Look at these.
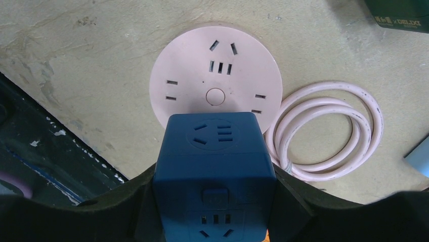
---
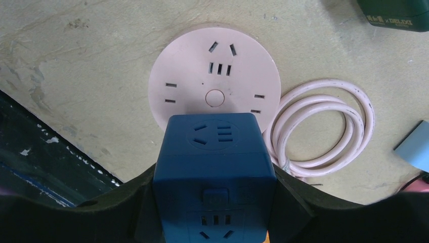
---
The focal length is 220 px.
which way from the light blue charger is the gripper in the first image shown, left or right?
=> Left
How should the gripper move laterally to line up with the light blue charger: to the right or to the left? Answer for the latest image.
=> Right
